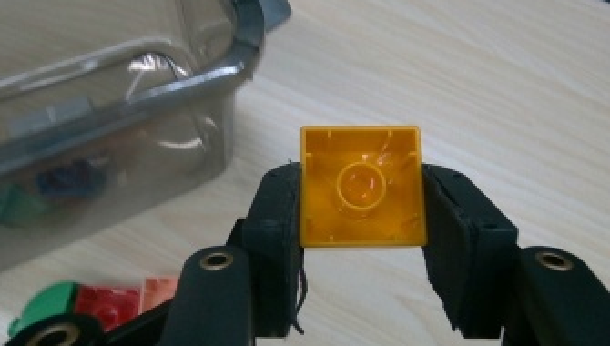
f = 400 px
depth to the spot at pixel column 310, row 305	241 mm.
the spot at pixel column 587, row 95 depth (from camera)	318 mm.
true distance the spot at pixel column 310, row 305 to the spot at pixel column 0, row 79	260 mm.
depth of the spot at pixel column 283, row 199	85 mm.
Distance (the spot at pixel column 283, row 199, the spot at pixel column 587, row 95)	344 mm.
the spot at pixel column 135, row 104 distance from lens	139 mm.
